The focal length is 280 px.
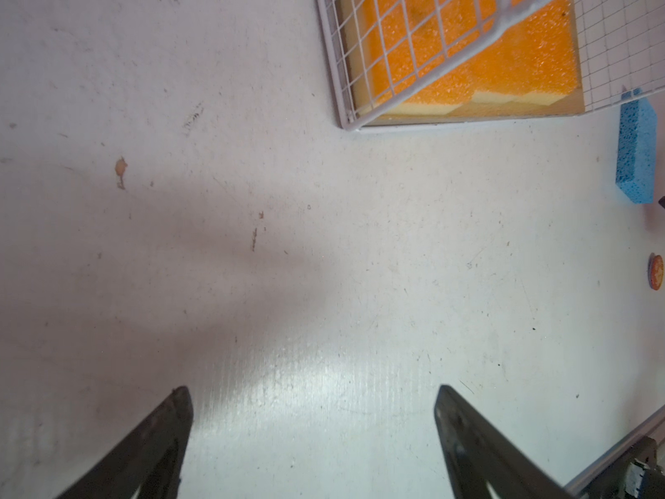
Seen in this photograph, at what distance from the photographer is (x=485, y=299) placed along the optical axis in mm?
225

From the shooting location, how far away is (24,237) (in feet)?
0.280

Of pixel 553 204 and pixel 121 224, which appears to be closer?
pixel 121 224

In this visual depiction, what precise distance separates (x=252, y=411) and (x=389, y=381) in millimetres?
84

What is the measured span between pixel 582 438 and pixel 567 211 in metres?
0.227

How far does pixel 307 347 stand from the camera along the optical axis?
0.466 ft

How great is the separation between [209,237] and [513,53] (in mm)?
213

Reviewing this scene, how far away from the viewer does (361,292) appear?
0.161 metres

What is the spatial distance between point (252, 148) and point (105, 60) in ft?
0.197

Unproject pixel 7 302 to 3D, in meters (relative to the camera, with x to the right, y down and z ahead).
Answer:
(-0.106, 0.016, 0.083)

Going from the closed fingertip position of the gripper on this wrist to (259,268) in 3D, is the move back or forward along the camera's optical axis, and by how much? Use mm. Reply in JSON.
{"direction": "forward", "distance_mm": 34}

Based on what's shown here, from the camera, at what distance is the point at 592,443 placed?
33.4 cm

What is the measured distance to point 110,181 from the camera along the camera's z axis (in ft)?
0.321

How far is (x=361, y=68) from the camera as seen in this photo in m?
0.135

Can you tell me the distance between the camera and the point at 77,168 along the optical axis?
0.305 ft

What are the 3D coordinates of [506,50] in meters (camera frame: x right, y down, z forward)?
(0.108, -0.116, 0.180)

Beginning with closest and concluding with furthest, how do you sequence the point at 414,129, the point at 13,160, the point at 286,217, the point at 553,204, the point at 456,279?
the point at 13,160 < the point at 286,217 < the point at 414,129 < the point at 456,279 < the point at 553,204

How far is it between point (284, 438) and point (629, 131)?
529 millimetres

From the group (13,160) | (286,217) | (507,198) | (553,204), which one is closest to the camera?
(13,160)

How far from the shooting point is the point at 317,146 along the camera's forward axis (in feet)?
0.477

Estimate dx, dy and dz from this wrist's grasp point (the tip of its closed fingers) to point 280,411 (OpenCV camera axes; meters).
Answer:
(-0.018, 0.024, 0.040)

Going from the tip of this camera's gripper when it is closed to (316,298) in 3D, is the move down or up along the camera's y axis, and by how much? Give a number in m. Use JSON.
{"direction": "up", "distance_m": 0.026}

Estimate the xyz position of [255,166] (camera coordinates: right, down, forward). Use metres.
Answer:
(-0.036, -0.036, 0.128)

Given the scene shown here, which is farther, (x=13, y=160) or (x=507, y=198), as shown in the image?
(x=507, y=198)

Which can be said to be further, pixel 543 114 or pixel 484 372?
pixel 543 114

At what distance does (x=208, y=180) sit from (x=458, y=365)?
19.9cm

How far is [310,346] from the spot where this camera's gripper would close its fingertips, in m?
0.049
